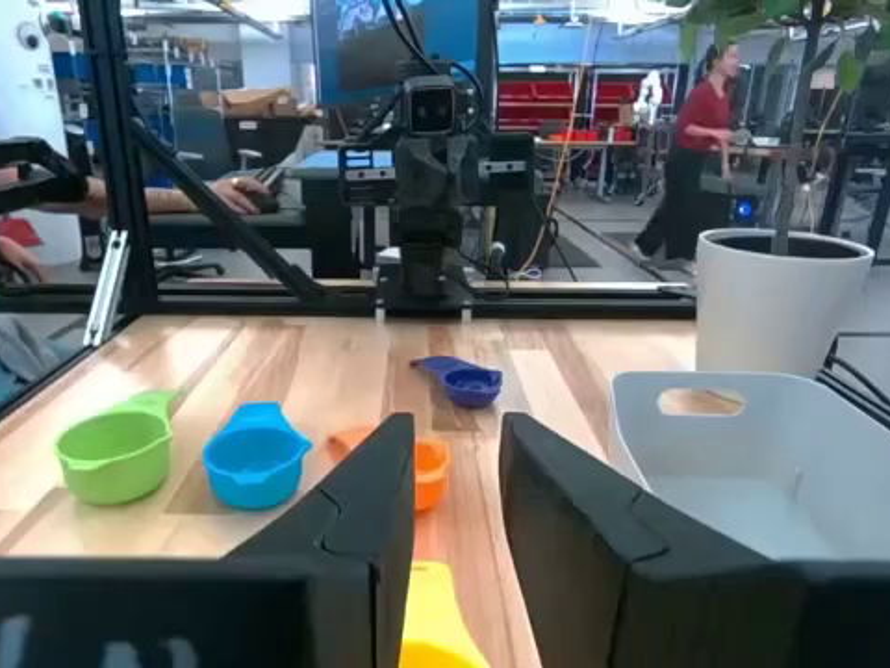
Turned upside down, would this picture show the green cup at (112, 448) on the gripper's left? No
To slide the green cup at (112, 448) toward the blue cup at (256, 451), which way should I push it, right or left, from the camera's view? Right
